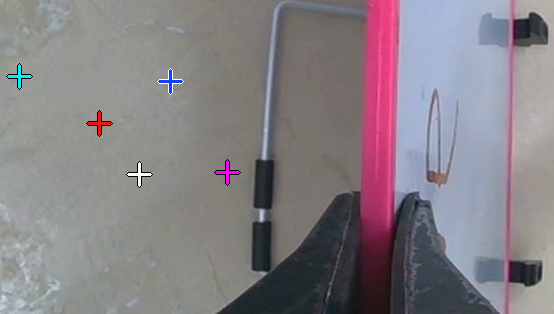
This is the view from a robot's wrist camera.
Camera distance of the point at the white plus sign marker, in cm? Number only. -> 35.3
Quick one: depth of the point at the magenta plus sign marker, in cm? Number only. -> 36.2
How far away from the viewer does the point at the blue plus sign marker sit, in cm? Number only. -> 35.4
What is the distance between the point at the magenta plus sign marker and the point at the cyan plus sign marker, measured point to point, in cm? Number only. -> 11.0
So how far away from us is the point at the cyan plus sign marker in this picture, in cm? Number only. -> 34.1
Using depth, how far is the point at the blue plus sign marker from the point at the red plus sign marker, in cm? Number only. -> 4.0
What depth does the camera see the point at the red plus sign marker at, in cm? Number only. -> 34.9
